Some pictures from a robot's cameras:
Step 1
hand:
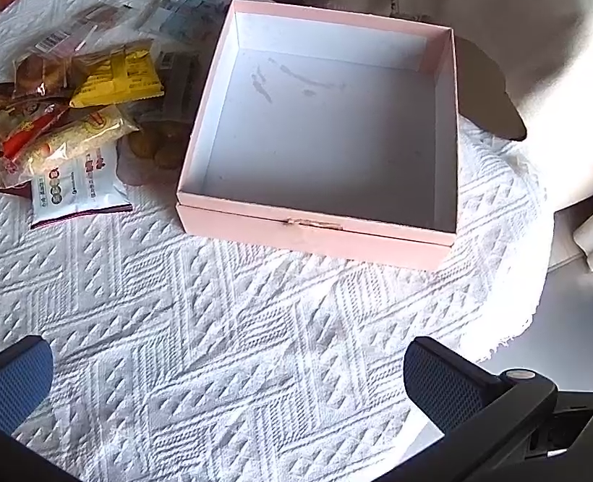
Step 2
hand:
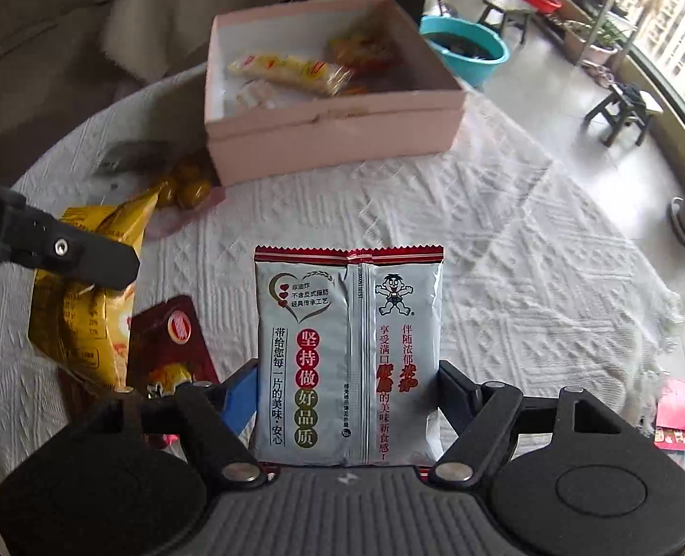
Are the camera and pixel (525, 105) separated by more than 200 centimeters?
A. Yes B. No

B. No

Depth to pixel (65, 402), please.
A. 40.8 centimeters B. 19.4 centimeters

B. 19.4 centimeters

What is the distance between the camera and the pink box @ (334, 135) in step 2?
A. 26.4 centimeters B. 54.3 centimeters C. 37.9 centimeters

A. 26.4 centimeters

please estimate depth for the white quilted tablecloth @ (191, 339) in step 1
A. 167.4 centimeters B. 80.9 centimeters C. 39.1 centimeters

C. 39.1 centimeters

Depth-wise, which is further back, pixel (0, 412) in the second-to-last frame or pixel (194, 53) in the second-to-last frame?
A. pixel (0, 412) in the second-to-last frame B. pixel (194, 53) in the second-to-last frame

B. pixel (194, 53) in the second-to-last frame

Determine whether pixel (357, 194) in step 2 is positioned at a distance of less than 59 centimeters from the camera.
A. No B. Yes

B. Yes

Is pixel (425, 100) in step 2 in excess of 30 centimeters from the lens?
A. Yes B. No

B. No

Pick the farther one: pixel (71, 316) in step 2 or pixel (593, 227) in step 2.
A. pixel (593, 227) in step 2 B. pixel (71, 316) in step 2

A. pixel (593, 227) in step 2

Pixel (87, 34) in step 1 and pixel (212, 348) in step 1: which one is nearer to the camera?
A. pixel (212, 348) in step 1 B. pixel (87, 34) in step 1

A. pixel (212, 348) in step 1

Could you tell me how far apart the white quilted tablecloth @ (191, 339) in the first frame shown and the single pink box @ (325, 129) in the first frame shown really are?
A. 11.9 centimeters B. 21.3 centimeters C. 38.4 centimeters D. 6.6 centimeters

B. 21.3 centimeters

